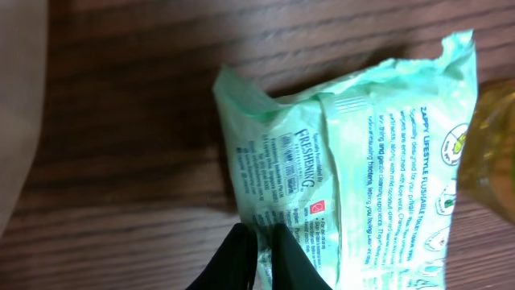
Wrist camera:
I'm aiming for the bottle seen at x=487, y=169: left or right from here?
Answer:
Right, judging by the image.
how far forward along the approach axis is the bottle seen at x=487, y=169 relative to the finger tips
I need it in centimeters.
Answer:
About 2.6 centimeters along the axis.
